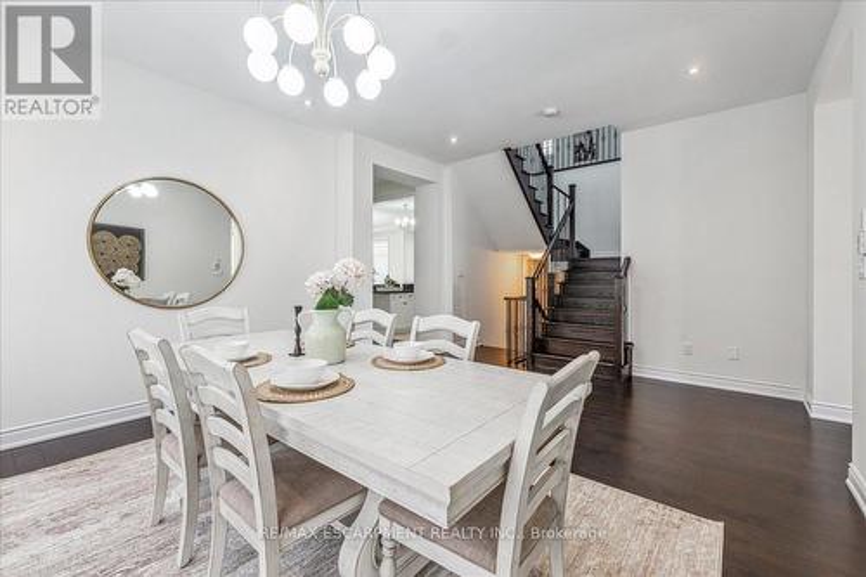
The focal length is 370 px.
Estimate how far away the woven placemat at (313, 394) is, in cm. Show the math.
Opposite edges: (256, 394), (354, 385)
Physical span ≈ 35.7 cm
Span in pixels = √((354 − 256)² + (394 − 385)²) = 98 px
Distance = focal length × physical span ÷ span in pixels = 370 × 35.7 ÷ 98 = 134.8 cm
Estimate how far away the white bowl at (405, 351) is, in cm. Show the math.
Opposite edges: (386, 352), (424, 352)
Physical span ≈ 17.9 cm
Span in pixels = 424 − 386 = 38 px
Distance = focal length × physical span ÷ span in pixels = 370 × 17.9 ÷ 38 = 174.3 cm
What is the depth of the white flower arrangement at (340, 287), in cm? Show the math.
Opposite edges: (305, 280), (365, 280)
Physical span ≈ 27.8 cm
Span in pixels = 365 − 305 = 60 px
Distance = focal length × physical span ÷ span in pixels = 370 × 27.8 ÷ 60 = 171.4 cm
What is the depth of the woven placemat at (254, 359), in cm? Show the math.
Opposite edges: (242, 365), (271, 354)
Physical span ≈ 15.1 cm
Span in pixels = √((271 − 242)² + (365 − 354)²) = 31 px
Distance = focal length × physical span ÷ span in pixels = 370 × 15.1 ÷ 31 = 180.2 cm
